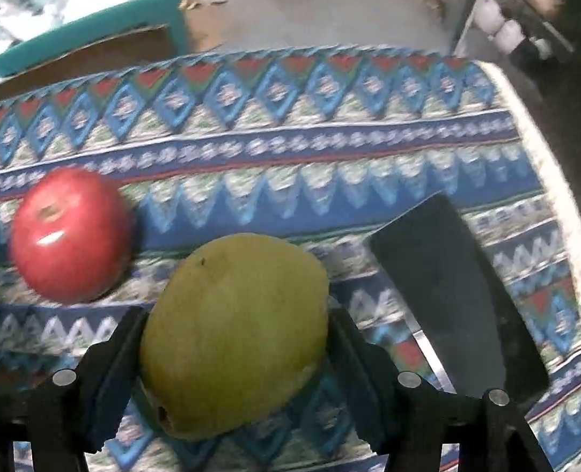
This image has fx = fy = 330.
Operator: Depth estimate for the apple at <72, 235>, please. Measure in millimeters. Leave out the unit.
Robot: 126
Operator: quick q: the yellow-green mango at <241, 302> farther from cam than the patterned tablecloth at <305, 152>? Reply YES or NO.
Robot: NO
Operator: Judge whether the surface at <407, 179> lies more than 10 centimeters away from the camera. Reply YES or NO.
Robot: YES
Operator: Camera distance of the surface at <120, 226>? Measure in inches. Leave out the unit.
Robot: 5.8
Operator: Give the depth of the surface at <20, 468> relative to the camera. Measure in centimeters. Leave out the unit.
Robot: 10.9
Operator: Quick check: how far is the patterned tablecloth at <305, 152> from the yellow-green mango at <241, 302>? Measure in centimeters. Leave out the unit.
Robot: 14.8
